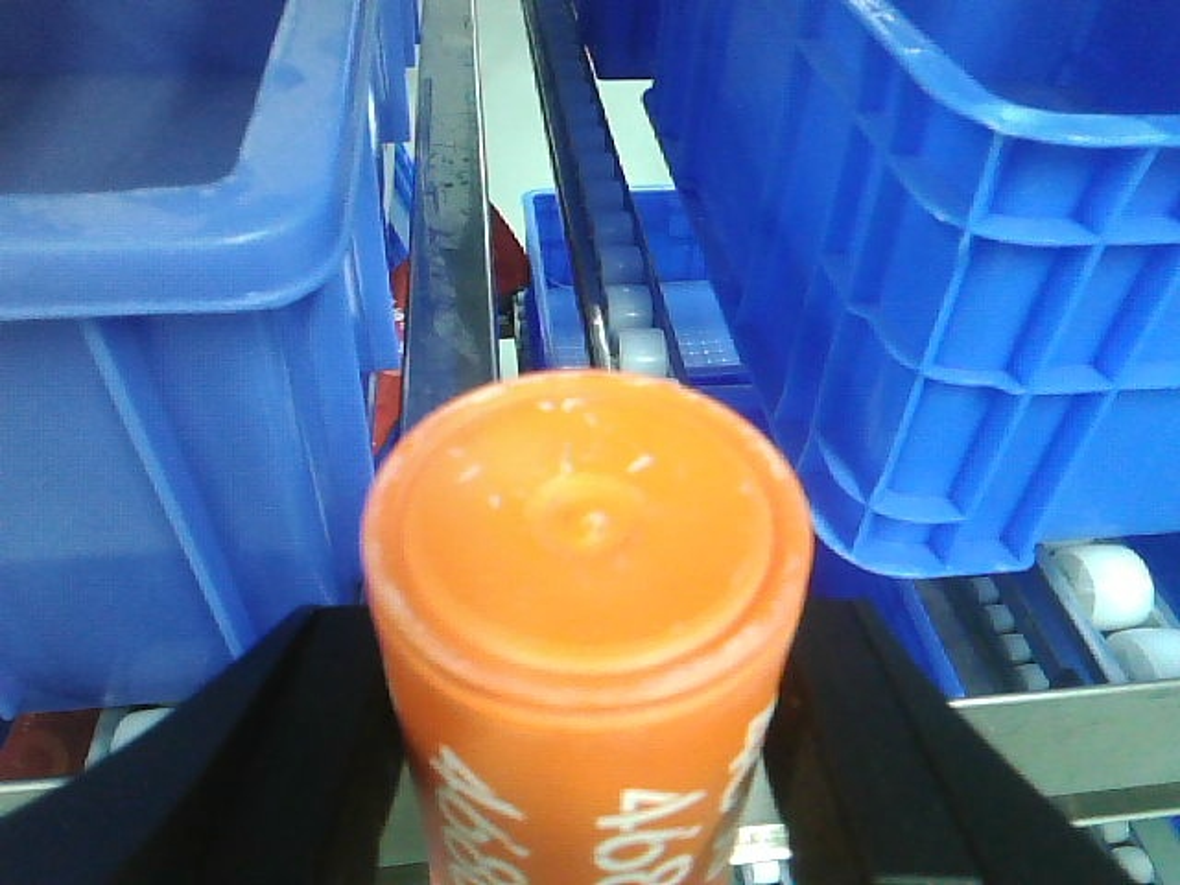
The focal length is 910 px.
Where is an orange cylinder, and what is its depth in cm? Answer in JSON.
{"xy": [587, 535], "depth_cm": 8.5}
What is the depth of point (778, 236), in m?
0.353
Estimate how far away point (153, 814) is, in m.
0.069
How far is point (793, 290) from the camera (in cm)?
33.9
